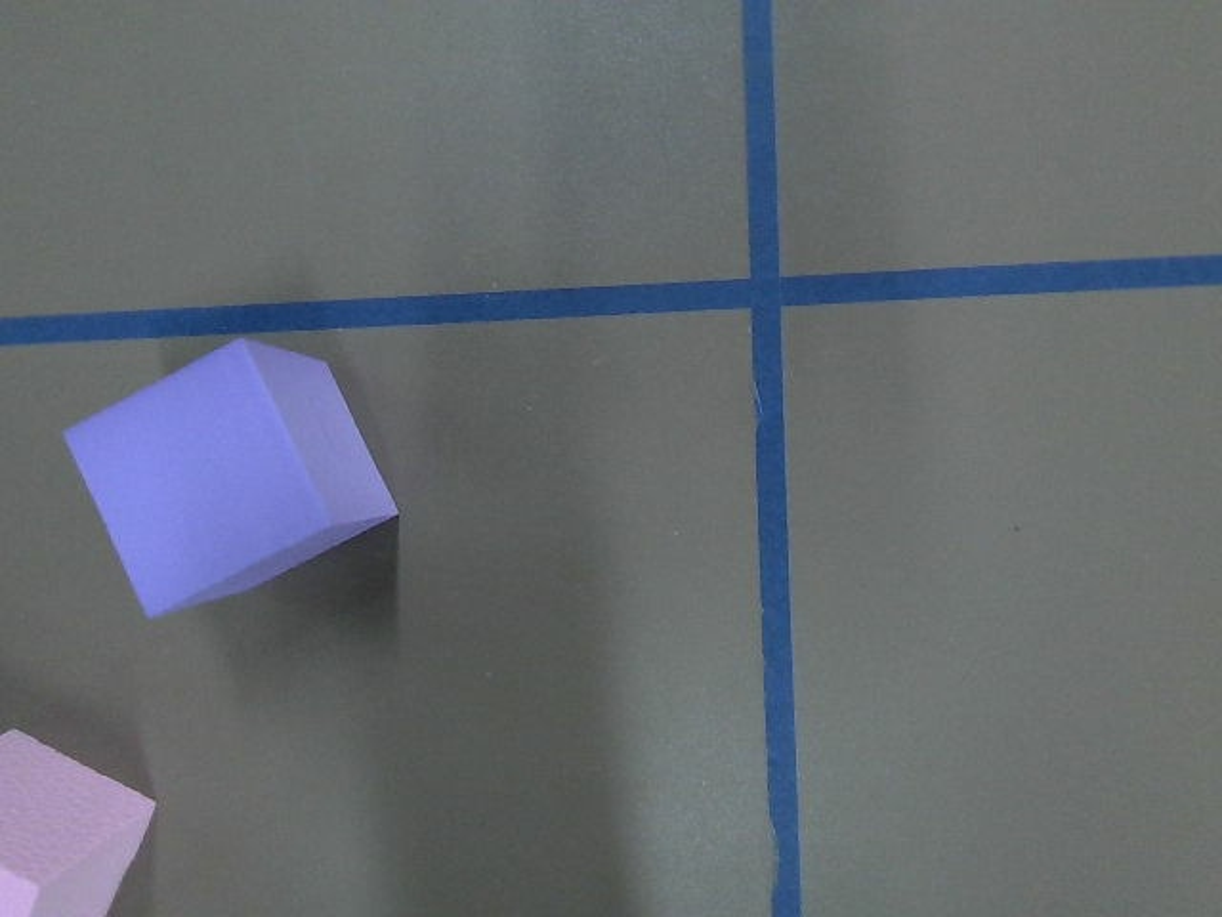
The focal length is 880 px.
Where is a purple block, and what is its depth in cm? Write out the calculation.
Position in the image: (228, 474)
Edge pixels: (107, 532), (349, 411)
Size in the image = √((349 − 107)² + (532 − 411)²) = 271 px
Actual size ≈ 8.4 cm
Distance = focal length × actual size ÷ size in the image = 880 × 8.4 ÷ 271 = 27.3 cm
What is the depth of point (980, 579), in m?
0.306
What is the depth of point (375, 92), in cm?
31.3
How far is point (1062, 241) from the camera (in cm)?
30.2
